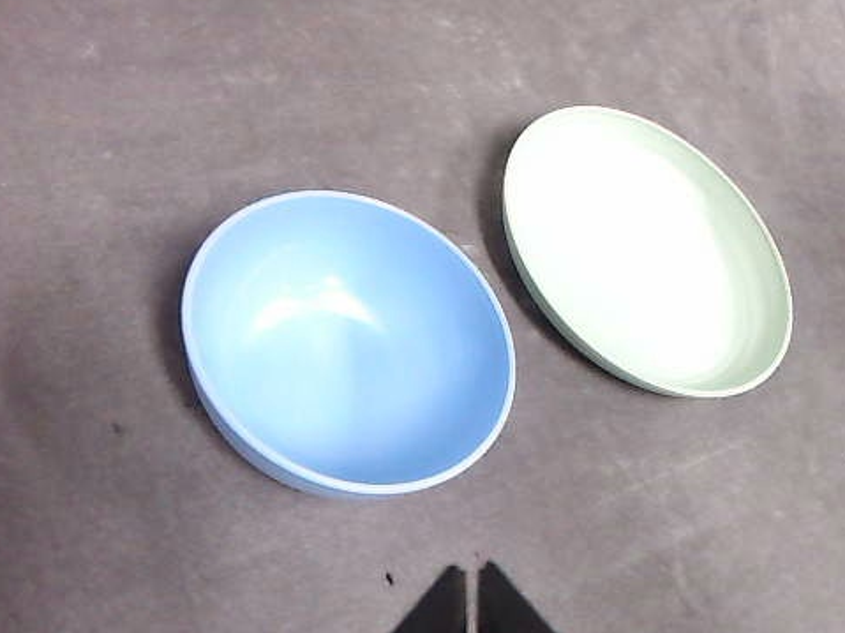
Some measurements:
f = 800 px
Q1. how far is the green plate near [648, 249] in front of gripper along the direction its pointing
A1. About 39.7 cm

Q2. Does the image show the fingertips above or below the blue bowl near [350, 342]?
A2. Below

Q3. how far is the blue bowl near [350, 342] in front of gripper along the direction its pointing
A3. About 24.8 cm

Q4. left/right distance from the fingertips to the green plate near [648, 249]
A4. Right 10.8 cm

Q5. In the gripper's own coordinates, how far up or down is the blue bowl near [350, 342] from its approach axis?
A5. Down 3.5 cm

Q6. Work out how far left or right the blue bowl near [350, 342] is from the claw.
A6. Left 5.8 cm

